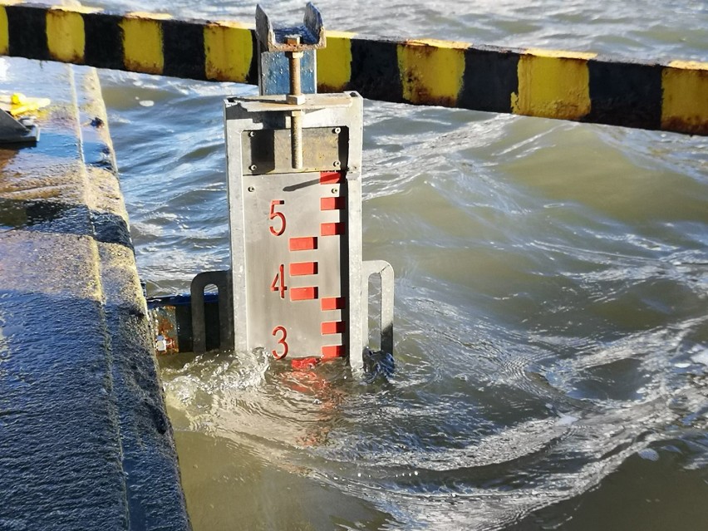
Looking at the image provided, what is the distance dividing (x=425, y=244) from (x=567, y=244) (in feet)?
2.63

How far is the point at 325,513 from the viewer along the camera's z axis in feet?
9.34

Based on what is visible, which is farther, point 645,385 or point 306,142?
point 645,385

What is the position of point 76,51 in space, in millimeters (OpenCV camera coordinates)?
(-1067, -823, 3670)

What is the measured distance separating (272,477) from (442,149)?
4.69 metres

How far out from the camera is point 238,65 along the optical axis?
3.51 m

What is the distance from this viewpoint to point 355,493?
9.65 feet

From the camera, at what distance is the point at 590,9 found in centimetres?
1202

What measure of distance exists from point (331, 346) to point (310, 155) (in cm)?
68

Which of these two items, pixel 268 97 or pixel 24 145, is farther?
pixel 24 145

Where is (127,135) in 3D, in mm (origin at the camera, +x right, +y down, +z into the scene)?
(-1768, -1012, 7465)

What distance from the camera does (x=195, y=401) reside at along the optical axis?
3.37m

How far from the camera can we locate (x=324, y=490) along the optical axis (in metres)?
2.94

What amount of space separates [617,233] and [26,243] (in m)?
3.66

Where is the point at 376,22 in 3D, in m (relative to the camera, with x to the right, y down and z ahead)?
(0.28, -2.96, 11.61)

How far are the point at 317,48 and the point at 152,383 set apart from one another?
1.17 m

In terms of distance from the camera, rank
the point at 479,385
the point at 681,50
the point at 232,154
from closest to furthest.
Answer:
the point at 232,154 < the point at 479,385 < the point at 681,50

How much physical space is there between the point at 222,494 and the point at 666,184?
450 centimetres

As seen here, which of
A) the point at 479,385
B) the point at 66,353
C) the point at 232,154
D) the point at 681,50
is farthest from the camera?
the point at 681,50

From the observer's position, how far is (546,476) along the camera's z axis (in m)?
3.13

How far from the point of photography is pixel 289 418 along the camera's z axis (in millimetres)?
3285

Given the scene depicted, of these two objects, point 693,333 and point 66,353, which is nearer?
point 66,353

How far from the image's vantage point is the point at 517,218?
5824mm
